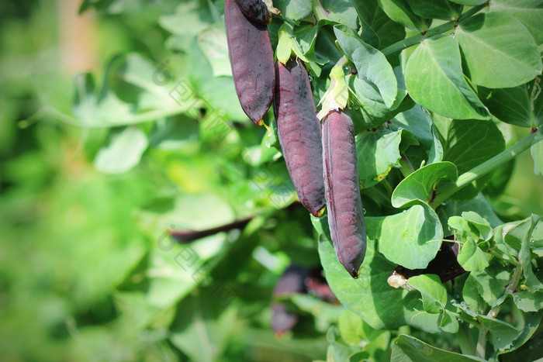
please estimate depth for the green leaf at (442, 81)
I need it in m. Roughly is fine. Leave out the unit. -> 0.31
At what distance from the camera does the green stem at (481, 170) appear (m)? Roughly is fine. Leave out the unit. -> 0.32
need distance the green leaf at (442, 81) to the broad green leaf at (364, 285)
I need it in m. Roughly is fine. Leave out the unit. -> 0.10
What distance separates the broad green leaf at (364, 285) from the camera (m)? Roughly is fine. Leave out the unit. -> 0.34
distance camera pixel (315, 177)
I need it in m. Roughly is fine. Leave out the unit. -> 0.30
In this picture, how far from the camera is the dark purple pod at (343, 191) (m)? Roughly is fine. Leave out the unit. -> 0.29
